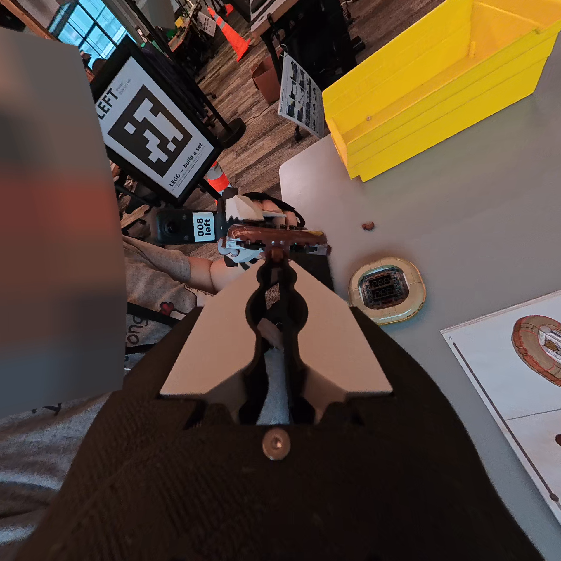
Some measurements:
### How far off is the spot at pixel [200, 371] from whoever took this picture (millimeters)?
It's about 70 millimeters away.

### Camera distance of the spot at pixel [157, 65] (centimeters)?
Around 228.3 centimeters.

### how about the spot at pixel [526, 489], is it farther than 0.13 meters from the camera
Yes

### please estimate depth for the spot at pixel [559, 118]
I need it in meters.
0.324 meters, roughly.

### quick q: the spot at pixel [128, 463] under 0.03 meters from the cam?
No

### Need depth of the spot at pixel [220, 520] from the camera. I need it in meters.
0.041 meters.

